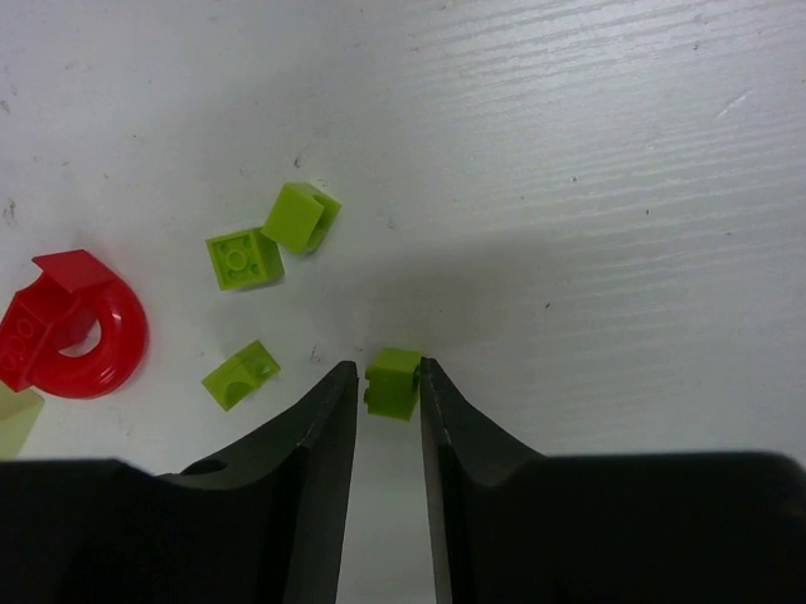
1. 4 centimetres of clearance, enough for the small green lego near (304, 213)? Reply YES or NO.
YES
2. How far is the small green lego near (304, 213) from me, looking through this camera?
about 13.5 centimetres
